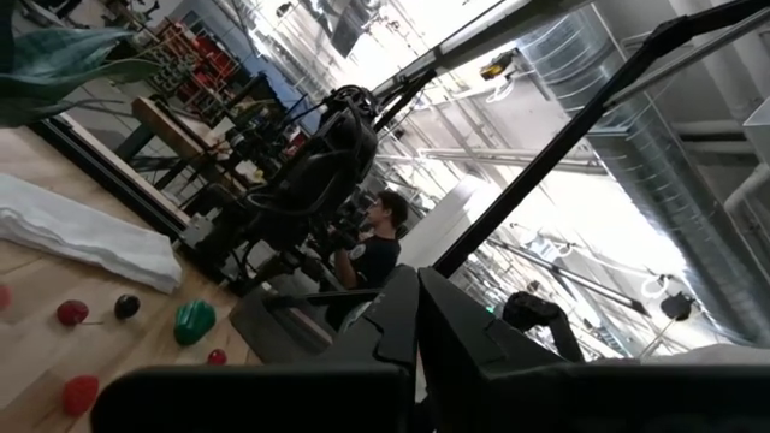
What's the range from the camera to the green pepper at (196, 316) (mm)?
502 millimeters.
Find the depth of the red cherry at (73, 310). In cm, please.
37.3 centimeters.
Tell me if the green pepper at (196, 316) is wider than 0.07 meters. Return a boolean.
False
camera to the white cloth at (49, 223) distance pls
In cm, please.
44.6 centimeters.
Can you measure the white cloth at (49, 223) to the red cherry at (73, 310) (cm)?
14.1 centimeters.
